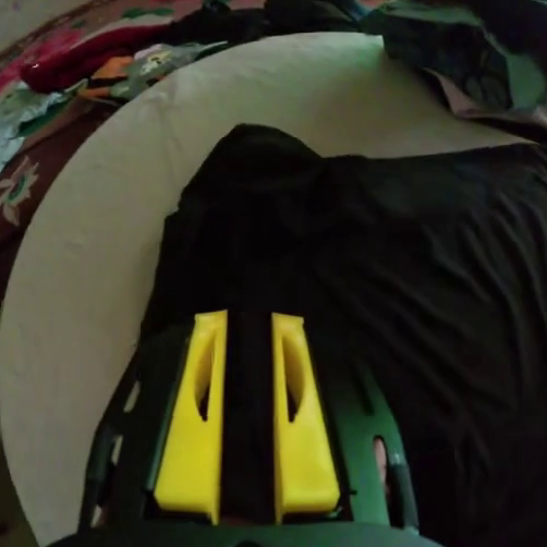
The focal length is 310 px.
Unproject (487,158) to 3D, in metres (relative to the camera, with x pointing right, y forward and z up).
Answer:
(0.309, 0.371, 0.175)

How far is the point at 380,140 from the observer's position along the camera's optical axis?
38.3 cm

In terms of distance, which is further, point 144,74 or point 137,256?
point 144,74

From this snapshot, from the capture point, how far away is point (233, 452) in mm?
216

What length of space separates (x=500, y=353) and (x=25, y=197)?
0.756m

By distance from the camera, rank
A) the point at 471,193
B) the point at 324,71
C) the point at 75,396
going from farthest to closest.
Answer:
1. the point at 324,71
2. the point at 471,193
3. the point at 75,396

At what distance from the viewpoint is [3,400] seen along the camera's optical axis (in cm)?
23.7

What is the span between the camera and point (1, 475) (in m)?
0.804

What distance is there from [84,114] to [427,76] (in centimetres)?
68.7

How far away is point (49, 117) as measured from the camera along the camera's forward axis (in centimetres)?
57.4

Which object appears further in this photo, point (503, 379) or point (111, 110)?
point (111, 110)

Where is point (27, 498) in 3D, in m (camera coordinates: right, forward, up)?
(-0.253, 0.190, -0.222)

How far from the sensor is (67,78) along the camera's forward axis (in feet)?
1.915

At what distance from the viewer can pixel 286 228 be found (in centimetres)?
29.5

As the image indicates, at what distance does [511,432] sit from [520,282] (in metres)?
0.166

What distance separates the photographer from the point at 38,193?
0.455m

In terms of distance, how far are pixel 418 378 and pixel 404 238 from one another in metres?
0.144

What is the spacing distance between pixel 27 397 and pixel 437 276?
0.451 metres

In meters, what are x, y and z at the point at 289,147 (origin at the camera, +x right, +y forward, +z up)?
(0.018, 0.315, 0.135)

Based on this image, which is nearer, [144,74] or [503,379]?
[503,379]

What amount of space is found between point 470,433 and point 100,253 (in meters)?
0.422

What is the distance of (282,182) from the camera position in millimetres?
299

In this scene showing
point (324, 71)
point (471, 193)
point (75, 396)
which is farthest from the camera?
point (324, 71)
